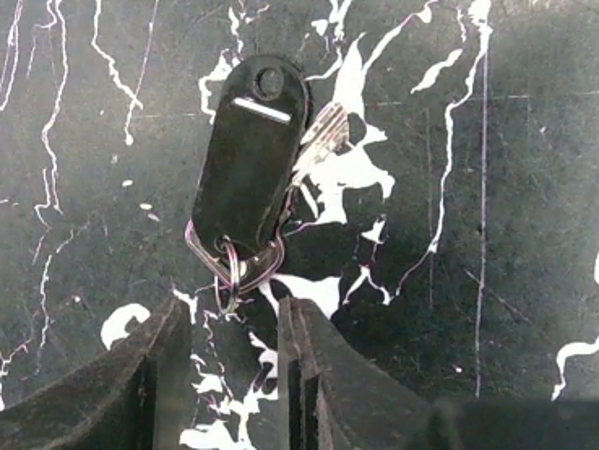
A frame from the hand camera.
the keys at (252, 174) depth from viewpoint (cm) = 14.8
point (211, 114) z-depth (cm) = 15.3
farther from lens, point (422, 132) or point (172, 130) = point (172, 130)
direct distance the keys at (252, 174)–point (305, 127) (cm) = 1.6
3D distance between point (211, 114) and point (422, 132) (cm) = 5.0
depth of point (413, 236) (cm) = 14.2
